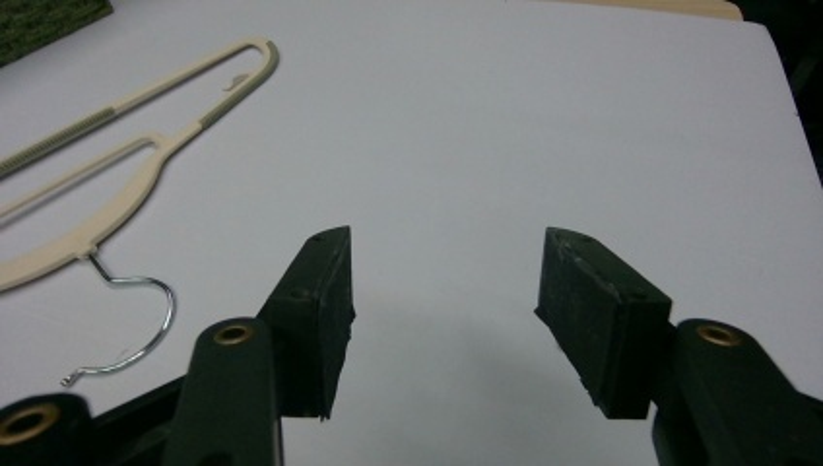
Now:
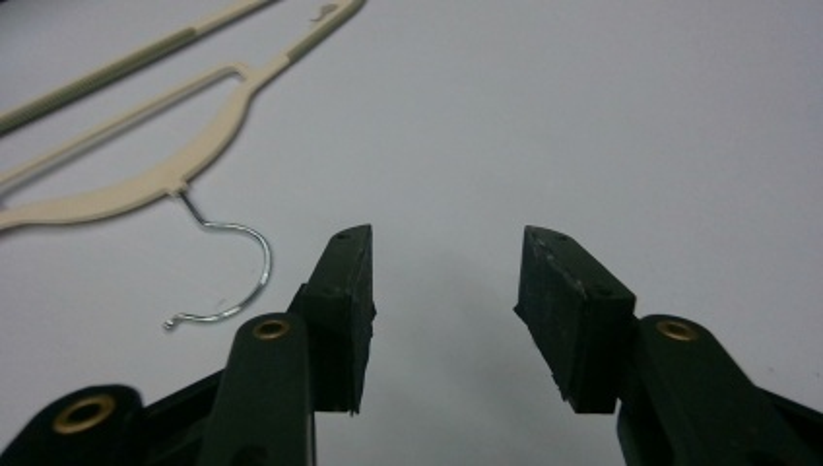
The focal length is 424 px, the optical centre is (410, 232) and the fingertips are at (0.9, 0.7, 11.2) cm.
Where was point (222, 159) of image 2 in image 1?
[134, 221]
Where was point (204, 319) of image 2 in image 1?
[106, 369]
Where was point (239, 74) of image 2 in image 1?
[154, 143]
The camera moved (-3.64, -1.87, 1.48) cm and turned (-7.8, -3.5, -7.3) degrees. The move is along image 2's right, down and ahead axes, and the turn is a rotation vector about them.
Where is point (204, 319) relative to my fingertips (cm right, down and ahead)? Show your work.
In image 1: (106, 369)
Lens distortion: small
With the camera's turn undone = (106, 369) rotated by (7.8, 3.5, 7.3) degrees = (141, 269)
Shift in x = 141 - 204 = -63 px
Pixels from centre = 141 - 410 = -269 px
Depth = (focal length * move right - pixels from centre * move ahead) / shift = (424 * (-3.64) - (-269) * 1.48) / (-63) = (-1543.36 - (-398.12)) / (-63) = -1145.24 / (-63) = 18.2 cm
Right of the camera = (x - centre x) * depth / focal length = (204 - 410) * 18.2 / 424 = -8.8 cm
Down from the camera = (y - centre y) * depth / focal length = (319 - 232) * 18.2 / 424 = 3.7 cm
Offset = (right, down, depth) - fingertips = (-8.8, 3.7, 18.2) - (0.9, 0.7, 11.2) = (-9.7, 3.0, 7.0) cm
Would the fingertips close on that exact spot? no
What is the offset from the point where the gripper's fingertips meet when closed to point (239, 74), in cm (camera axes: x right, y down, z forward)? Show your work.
In image 1: (154, 143)
Lens distortion: small
With the camera's turn undone = (154, 143) rotated by (7.8, 3.5, 7.3) degrees = (195, 54)
Shift in x = 195 - 239 = -44 px
Pixels from centre = 195 - 410 = -215 px
Depth = (focal length * move right - pixels from centre * move ahead) / shift = (424 * (-3.64) - (-215) * 1.48) / (-44) = (-1543.36 - (-318.2)) / (-44) = -1225.16 / (-44) = 27.8 cm
Right of the camera: about -11.3 cm
Down from the camera: about -10.4 cm
Offset = (right, down, depth) - fingertips = (-11.3, -10.4, 27.8) - (0.9, 0.7, 11.2) = (-12.2, -11.1, 16.6) cm
Would the fingertips close on that exact spot? no
